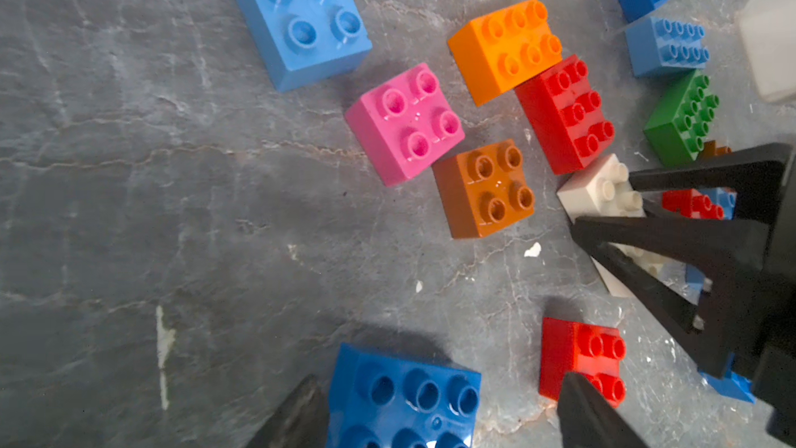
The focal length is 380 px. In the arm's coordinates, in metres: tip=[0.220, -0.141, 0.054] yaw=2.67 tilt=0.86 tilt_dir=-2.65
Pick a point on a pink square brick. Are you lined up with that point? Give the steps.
Pink square brick: at (405, 123)
Going straight down, the gripper lands at: (393, 362)
Error right in the image ≈ 0.004 m
Error up in the image ≈ 0.074 m
Image right, in the arm's axes = (cos(yaw), sin(yaw)) = (cos(2.67), sin(2.67)) = (-0.891, 0.454)
Image up, in the arm's axes = (-sin(yaw), cos(yaw)) = (-0.454, -0.891)
Move = error right × image right + error up × image up = 0.004 × (-0.891, 0.454) + 0.074 × (-0.454, -0.891) = (-0.037, -0.064) m
Target = tip + move = (0.220, -0.141) + (-0.037, -0.064) = (0.183, -0.205) m
Length of the move = √((-0.037)² + (-0.064)²) = 0.074 m
Lined up (within 0.02 m)? 0.074 ≥ 0.02, so no
